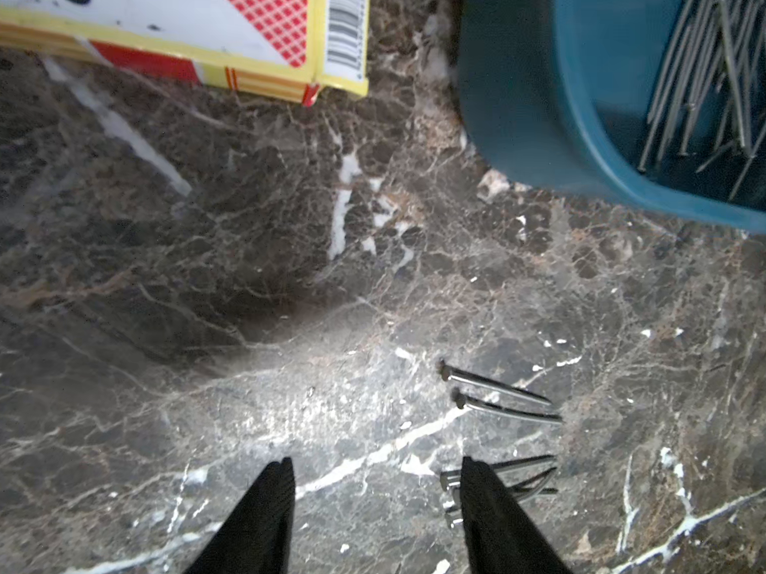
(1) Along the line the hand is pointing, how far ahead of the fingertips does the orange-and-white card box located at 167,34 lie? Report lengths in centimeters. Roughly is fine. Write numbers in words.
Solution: five centimetres
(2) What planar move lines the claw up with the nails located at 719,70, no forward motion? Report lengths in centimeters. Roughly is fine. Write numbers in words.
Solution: right: eighteen centimetres, up: ten centimetres
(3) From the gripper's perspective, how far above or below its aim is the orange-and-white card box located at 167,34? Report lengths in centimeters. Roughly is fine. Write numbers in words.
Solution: up: ten centimetres
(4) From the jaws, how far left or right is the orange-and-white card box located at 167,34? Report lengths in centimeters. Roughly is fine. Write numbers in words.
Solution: left: six centimetres
